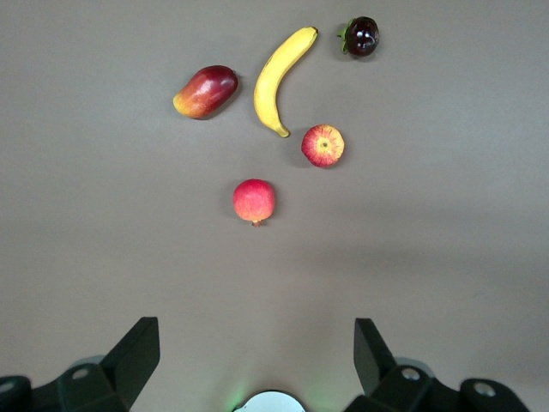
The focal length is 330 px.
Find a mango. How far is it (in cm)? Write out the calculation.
Pixel: (206, 92)
Opposite edges: (183, 115), (229, 69)
Size in pixels = sqrt((229 - 183)^2 + (115 - 69)^2) = 65 px
Physical size: about 11.5 cm
Depth = focal length * physical size / size in pixels = 330 * 11.5 / 65 = 58.4 cm
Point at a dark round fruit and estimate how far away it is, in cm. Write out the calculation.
Pixel: (361, 36)
Opposite edges: (345, 28), (377, 46)
Size in pixels = sqrt((377 - 345)^2 + (46 - 28)^2) = 37 px
Physical size: about 6.0 cm
Depth = focal length * physical size / size in pixels = 330 * 6.0 / 37 = 53.5 cm
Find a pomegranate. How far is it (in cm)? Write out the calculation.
Pixel: (254, 201)
Opposite edges: (254, 178), (254, 225)
Size in pixels = 225 - 178 = 47 px
Physical size: about 8.4 cm
Depth = focal length * physical size / size in pixels = 330 * 8.4 / 47 = 59.0 cm
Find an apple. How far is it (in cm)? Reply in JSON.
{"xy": [322, 146], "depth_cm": 56.6}
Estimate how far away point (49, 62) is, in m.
0.62
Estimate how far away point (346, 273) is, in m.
0.67
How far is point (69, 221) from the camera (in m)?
0.68
